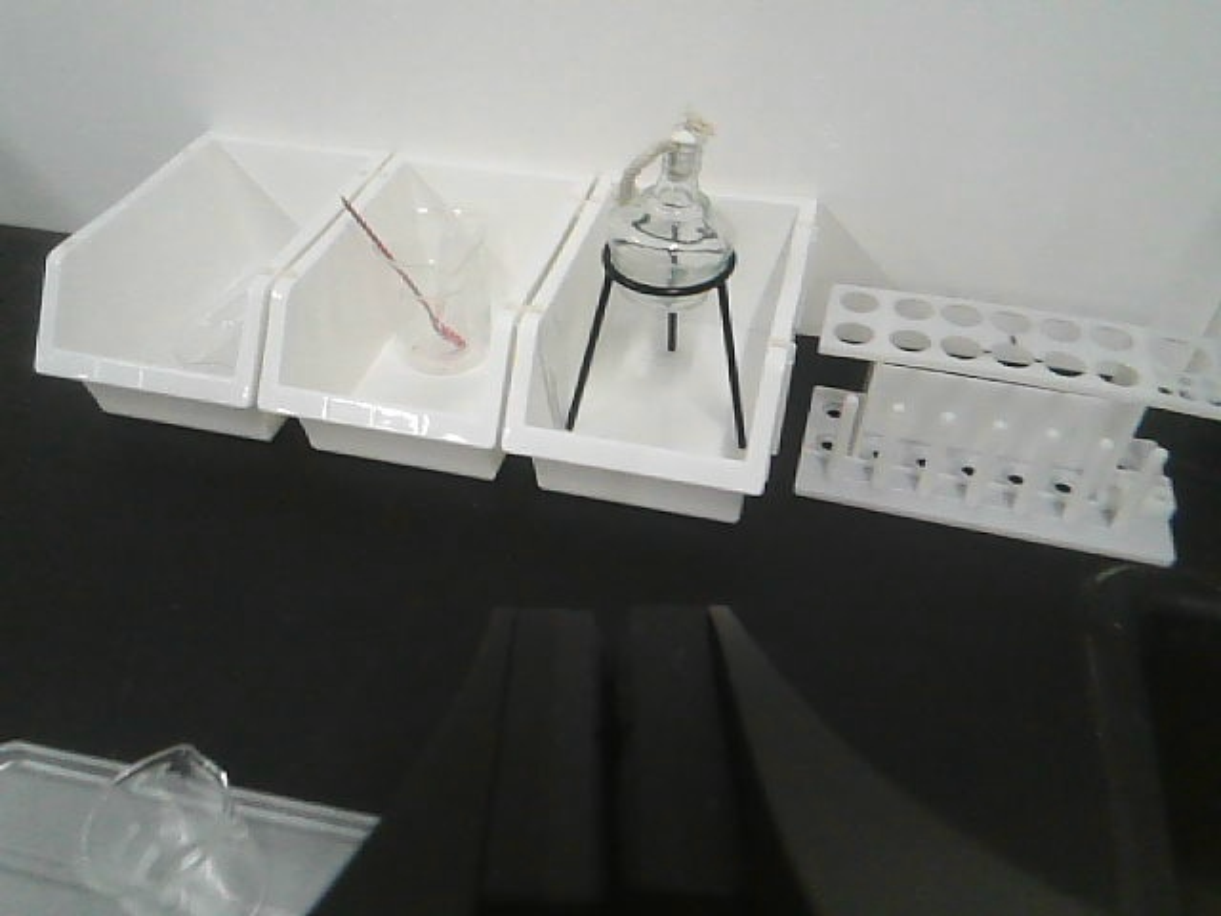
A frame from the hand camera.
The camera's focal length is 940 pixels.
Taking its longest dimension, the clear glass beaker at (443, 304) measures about 12.3 cm.
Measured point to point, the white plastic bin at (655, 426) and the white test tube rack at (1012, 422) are 22.5 cm apart.
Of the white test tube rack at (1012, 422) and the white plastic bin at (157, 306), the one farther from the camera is the white plastic bin.
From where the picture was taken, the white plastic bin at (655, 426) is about 64.7 cm away.
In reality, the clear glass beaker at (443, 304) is 6.2 cm wide.
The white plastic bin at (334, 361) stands 11.0 cm high.
